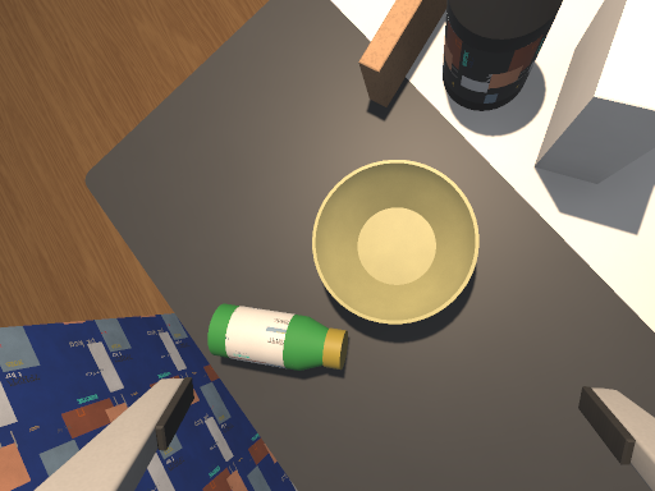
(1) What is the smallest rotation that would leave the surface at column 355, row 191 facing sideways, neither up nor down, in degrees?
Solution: 32
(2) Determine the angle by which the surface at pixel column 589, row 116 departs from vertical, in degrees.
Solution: 0
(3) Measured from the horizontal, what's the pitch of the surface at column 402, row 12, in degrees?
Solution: 0
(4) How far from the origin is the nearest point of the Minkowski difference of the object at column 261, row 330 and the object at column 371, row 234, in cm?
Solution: 2.4
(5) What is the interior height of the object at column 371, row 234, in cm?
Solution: 3.9
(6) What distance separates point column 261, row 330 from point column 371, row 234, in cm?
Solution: 11.6
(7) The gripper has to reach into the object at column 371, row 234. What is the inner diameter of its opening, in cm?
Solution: 11.4
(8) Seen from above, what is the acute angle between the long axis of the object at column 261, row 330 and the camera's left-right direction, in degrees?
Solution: 8
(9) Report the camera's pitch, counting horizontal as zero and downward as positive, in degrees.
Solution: 76
